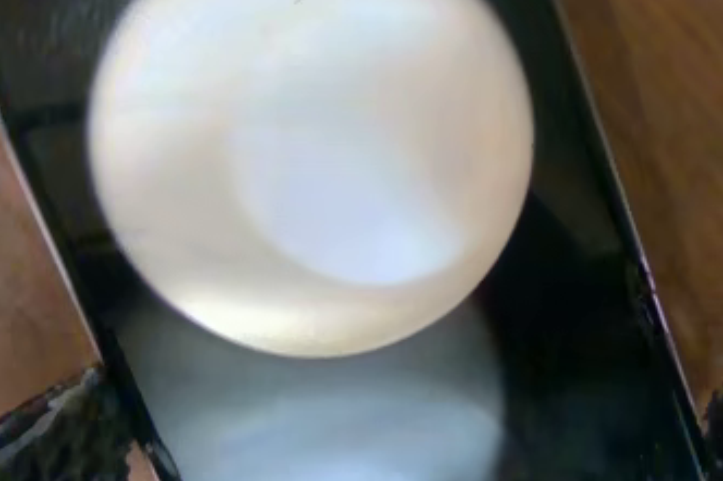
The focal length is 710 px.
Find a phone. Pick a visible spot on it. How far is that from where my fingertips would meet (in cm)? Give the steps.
Where the fingertips would meet: pixel (423, 418), depth ≈ 9.5 cm
Phone: pixel (504, 429), depth ≈ 9.1 cm
Ahead = object depth - fingertip depth = 9.1 - 9.5 = -0.4 cm
Right of the fingertips ≈ 1.0 cm
Down from the fingertips ≈ 0.0 cm
Straight-line distance = sqrt(ahead^2 + right^2 + down^2) = sqrt((-0.4)^2 + 1.0^2 + 0.0^2) = 1.1 cm
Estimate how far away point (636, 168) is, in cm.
10.1
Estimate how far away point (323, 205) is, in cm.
8.4
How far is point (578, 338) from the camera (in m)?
0.091
